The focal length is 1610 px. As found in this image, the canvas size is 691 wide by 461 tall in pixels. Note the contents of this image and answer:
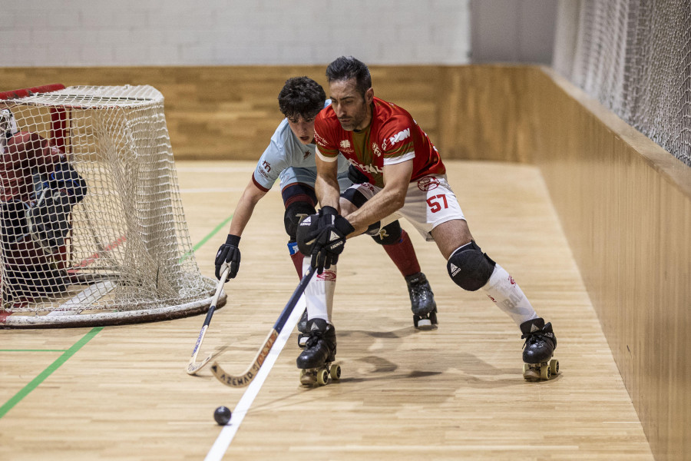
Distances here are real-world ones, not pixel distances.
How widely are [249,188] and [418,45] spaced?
1464 centimetres

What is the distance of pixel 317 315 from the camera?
7340 millimetres

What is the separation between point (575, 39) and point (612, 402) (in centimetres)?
1166

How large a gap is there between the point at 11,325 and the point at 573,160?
533cm

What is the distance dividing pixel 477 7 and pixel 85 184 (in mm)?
12557

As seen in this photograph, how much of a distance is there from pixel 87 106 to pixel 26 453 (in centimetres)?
340

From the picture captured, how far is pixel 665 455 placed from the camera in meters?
5.41

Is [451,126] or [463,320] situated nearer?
[463,320]

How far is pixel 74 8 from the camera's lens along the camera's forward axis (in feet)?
75.5

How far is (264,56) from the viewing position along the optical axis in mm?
23062

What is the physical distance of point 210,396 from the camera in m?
7.02

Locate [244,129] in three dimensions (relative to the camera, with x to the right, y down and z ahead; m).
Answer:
(-1.39, -1.39, 22.11)

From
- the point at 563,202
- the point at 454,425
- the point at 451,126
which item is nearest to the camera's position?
the point at 454,425

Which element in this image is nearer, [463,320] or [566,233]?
[463,320]

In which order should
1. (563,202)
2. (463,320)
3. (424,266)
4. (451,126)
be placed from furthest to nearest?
(451,126)
(563,202)
(424,266)
(463,320)

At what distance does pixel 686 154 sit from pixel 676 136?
0.51 m

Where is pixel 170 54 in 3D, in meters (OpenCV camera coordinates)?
(-2.53, -2.53, 23.12)

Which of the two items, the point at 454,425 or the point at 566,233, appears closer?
the point at 454,425

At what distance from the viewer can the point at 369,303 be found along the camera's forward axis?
9930 millimetres

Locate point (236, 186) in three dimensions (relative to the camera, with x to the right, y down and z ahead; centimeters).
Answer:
(-125, -51, 1841)

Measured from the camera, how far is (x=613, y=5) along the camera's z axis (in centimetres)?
1297

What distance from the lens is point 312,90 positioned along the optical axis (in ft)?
25.5

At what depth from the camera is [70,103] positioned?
906cm
